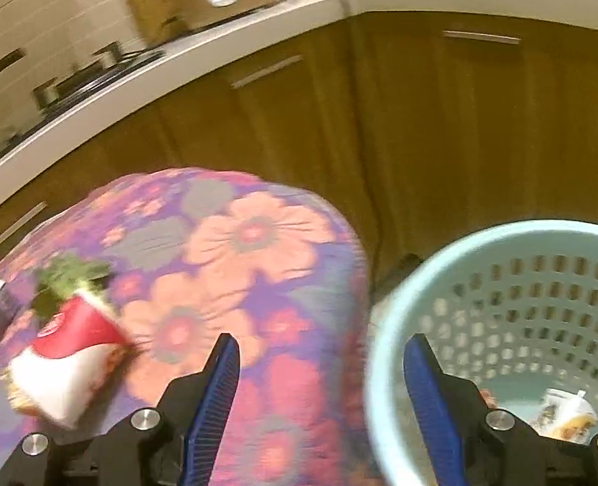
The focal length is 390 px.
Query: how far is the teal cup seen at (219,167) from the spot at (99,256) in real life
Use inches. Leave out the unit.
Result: no teal cup in this image
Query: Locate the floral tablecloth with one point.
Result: (238,245)
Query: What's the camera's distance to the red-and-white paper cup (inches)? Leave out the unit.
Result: 7.6
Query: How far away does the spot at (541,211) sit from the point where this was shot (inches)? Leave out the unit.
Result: 24.3
